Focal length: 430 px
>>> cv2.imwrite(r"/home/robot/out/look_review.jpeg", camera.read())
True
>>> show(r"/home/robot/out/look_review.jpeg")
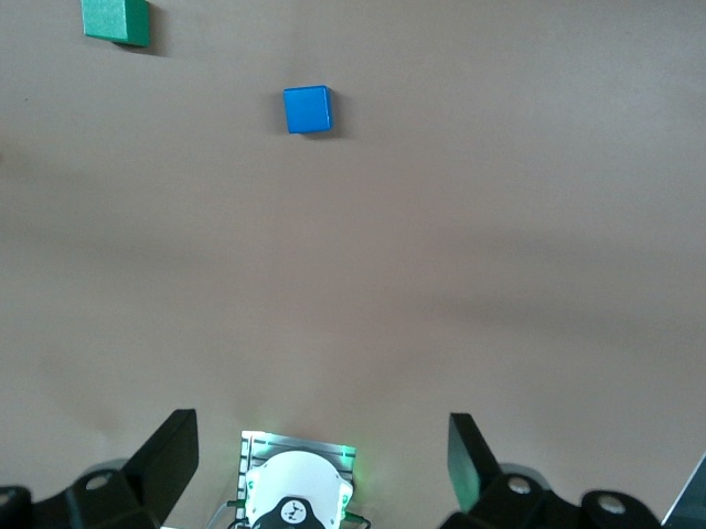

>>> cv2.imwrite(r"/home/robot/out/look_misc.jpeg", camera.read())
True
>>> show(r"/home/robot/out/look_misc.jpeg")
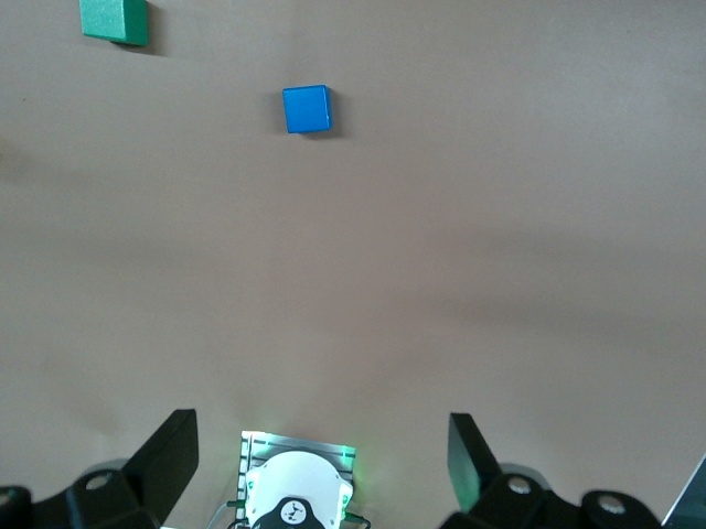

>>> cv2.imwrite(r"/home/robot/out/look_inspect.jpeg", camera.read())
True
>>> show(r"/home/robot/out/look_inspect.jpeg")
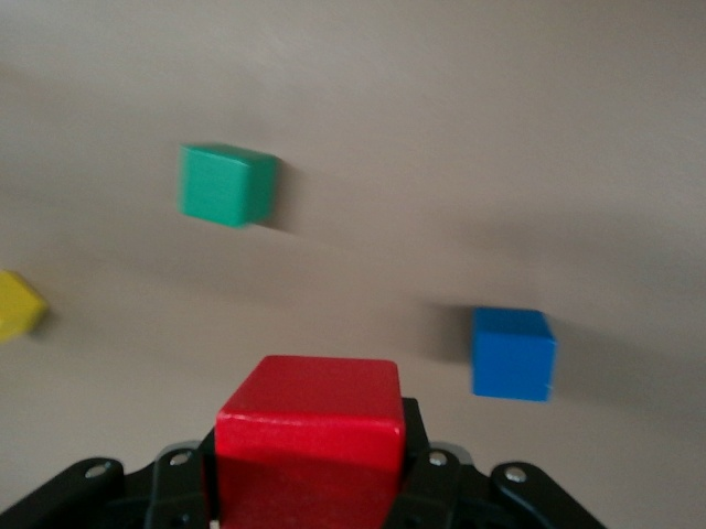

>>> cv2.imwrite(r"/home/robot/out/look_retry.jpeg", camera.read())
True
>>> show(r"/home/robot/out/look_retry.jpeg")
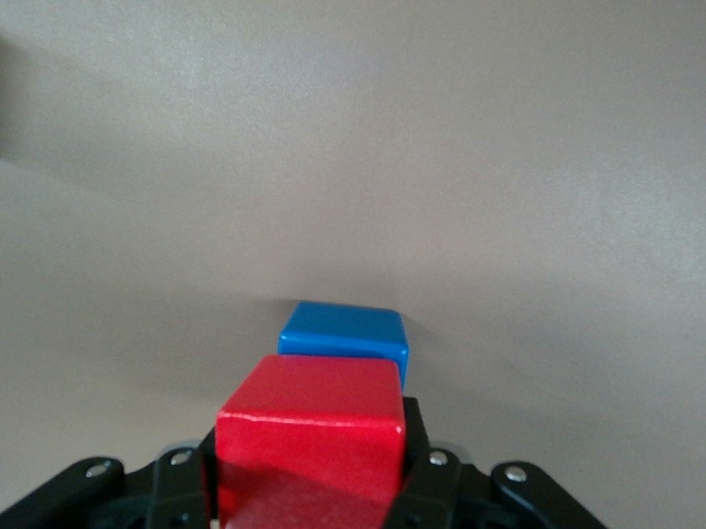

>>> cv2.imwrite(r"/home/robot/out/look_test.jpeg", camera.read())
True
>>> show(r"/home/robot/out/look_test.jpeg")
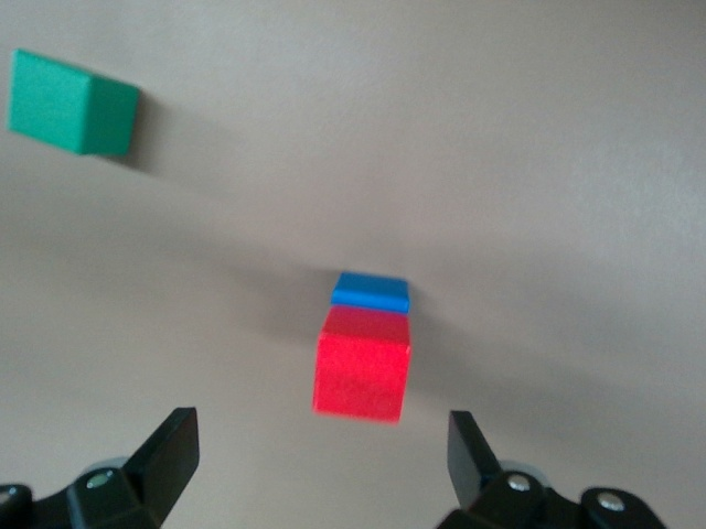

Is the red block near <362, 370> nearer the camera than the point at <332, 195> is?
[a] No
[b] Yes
[b] Yes
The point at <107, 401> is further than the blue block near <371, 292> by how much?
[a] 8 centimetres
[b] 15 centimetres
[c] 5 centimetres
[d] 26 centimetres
[a] 8 centimetres
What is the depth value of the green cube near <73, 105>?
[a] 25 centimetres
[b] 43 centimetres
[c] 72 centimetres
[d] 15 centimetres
[a] 25 centimetres
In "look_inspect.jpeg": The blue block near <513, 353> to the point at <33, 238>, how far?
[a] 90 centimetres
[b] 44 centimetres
[b] 44 centimetres
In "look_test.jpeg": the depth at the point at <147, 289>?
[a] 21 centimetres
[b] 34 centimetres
[b] 34 centimetres
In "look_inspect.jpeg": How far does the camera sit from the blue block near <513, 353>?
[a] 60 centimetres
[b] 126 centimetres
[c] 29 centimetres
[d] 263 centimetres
[c] 29 centimetres
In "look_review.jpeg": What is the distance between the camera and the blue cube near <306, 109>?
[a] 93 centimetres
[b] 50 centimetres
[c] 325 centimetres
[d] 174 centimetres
[b] 50 centimetres
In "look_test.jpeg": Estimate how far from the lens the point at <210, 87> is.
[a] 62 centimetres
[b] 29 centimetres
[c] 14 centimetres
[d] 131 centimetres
[b] 29 centimetres
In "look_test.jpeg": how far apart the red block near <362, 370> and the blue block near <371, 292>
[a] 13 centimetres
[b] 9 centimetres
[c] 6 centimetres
[c] 6 centimetres
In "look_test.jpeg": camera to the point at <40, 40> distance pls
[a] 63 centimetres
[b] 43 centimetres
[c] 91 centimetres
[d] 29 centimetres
[d] 29 centimetres
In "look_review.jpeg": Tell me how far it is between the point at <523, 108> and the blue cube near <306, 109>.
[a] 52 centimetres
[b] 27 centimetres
[b] 27 centimetres
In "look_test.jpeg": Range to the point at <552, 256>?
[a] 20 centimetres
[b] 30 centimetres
[b] 30 centimetres
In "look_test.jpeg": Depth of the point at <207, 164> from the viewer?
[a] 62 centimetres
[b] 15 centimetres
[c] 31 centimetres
[c] 31 centimetres
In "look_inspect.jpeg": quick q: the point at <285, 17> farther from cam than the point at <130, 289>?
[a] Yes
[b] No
[b] No
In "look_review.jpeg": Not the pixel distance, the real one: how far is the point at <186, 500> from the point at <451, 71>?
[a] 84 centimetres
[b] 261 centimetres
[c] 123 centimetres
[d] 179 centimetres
[a] 84 centimetres
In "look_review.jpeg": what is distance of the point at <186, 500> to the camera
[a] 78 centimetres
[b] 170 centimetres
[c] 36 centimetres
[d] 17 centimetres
[a] 78 centimetres
